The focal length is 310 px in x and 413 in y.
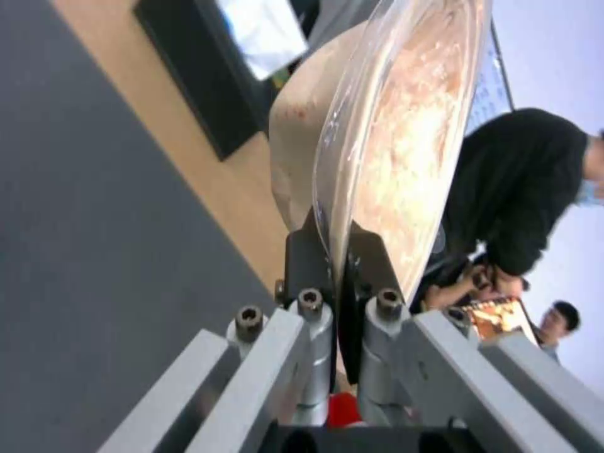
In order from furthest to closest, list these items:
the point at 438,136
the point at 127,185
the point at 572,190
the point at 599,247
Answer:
the point at 599,247 > the point at 572,190 > the point at 127,185 > the point at 438,136

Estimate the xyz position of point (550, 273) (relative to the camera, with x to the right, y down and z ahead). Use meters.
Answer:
(2.412, 0.300, 2.899)

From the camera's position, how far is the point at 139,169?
1.122 feet

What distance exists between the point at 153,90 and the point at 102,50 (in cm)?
6.4

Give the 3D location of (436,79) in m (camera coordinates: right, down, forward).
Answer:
(0.079, -0.066, 0.174)

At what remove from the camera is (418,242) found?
0.637ft

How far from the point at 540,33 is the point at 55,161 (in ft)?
10.488

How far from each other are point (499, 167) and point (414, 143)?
1.032 meters

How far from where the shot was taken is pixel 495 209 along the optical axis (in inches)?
40.19

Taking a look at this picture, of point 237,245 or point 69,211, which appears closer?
point 69,211

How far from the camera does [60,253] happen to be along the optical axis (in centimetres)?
24.9

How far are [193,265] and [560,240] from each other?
140.63 inches

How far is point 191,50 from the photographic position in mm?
415

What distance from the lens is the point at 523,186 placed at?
95.9cm

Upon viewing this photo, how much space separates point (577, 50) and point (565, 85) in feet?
0.643

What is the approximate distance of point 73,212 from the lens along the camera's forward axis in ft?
0.876

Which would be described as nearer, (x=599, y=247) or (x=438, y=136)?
(x=438, y=136)

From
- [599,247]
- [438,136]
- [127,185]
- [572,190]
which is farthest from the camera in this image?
[599,247]

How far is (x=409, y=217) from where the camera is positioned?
192 millimetres

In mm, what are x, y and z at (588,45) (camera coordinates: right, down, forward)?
(2246, -1085, 2347)

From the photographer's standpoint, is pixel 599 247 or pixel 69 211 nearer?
pixel 69 211

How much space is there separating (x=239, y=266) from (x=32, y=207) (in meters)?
0.238

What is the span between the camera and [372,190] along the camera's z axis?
18.0 centimetres
